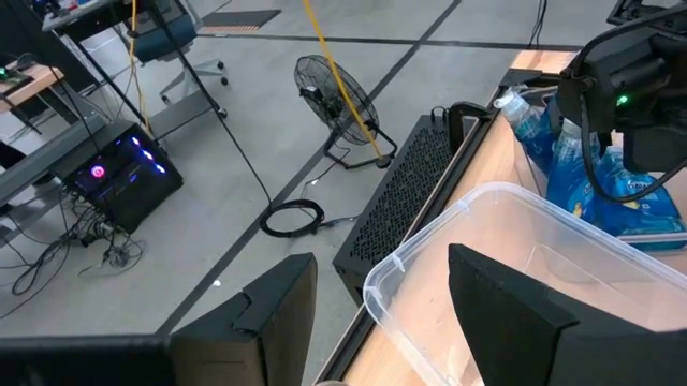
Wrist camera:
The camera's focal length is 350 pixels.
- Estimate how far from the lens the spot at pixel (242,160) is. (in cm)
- 228.7 cm, roughly.
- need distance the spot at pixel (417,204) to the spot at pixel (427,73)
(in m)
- Just about 1.754 m.
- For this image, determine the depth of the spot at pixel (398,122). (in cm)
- Close to 210.2 cm.
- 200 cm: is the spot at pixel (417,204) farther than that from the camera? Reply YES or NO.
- NO
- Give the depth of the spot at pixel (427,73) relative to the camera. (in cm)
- Roughly 237.5 cm.
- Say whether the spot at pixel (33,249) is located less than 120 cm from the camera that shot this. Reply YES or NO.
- NO
